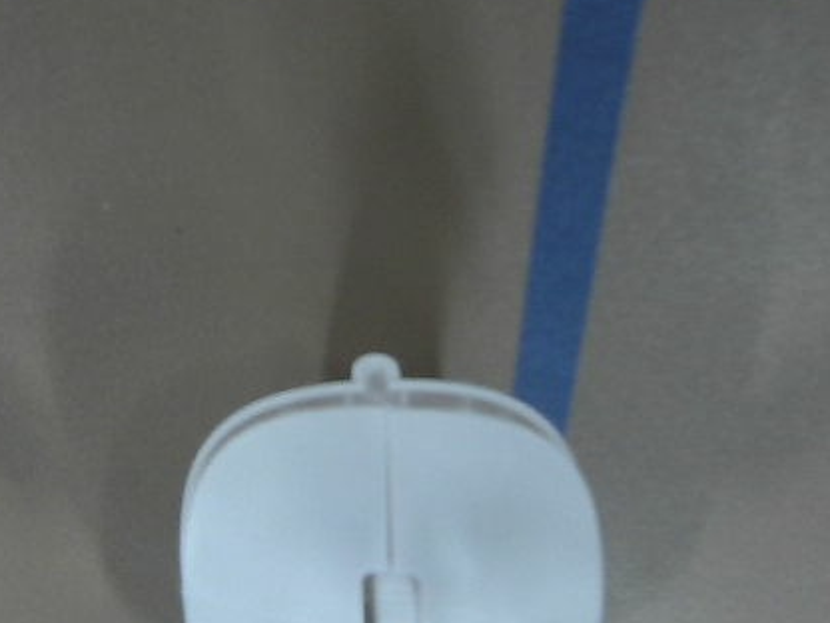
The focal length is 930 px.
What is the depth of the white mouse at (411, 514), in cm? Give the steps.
Real size ≈ 5.7 cm
Opposite edges: (180, 514), (597, 514)
Apparent size = 597 − 180 = 417 px
Distance = focal length × real size / apparent size = 930 × 5.7 / 417 = 12.7 cm
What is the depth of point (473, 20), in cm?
11.9
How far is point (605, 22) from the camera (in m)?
0.120
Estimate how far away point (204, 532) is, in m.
0.127
